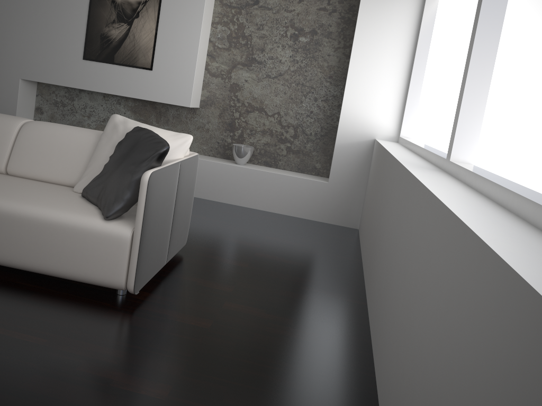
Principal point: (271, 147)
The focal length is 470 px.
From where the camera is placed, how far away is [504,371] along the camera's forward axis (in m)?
0.75

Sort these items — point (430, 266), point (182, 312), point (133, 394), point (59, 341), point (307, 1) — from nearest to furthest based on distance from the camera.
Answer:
point (430, 266), point (133, 394), point (59, 341), point (182, 312), point (307, 1)

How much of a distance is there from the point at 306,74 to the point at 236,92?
741 mm

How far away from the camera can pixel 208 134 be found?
4.85m

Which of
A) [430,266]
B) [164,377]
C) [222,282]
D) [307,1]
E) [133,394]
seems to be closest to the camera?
[430,266]

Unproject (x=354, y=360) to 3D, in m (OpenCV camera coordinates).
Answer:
(0.37, 0.95, 2.07)

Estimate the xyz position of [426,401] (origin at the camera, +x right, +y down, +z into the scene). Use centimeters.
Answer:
(39, 63, 116)

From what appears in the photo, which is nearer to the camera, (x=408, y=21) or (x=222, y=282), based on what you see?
(x=222, y=282)

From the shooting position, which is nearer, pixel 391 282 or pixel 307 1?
pixel 391 282

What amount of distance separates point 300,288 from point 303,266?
0.38 m

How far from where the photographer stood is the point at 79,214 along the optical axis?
2273mm

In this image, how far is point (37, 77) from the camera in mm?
4795

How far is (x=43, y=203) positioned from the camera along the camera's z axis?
2.34 m

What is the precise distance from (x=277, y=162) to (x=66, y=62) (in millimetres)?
2369

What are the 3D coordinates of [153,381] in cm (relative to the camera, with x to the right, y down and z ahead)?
(-43, 86, 171)

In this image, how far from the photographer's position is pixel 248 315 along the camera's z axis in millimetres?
2334

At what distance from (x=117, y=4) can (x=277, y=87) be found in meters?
1.77

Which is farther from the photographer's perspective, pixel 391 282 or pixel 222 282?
pixel 222 282

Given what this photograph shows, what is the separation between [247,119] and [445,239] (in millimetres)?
3632

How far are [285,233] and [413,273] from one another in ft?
7.70

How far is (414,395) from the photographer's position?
128cm

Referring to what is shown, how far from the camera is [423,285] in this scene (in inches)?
55.5

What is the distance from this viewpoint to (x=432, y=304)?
4.15ft
